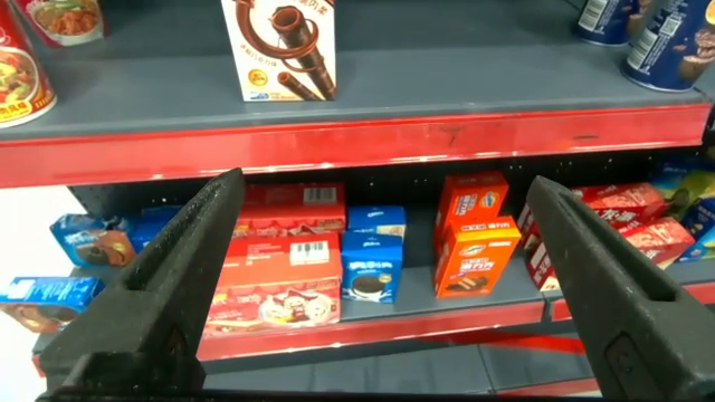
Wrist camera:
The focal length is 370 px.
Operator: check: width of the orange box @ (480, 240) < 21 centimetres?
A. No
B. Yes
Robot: B
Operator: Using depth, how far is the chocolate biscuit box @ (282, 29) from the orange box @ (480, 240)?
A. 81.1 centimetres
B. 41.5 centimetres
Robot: B
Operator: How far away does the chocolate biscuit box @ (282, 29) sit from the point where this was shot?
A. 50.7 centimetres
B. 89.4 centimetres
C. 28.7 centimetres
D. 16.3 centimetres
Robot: C
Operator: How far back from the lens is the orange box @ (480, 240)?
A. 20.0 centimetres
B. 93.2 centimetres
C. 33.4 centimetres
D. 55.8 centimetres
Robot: D
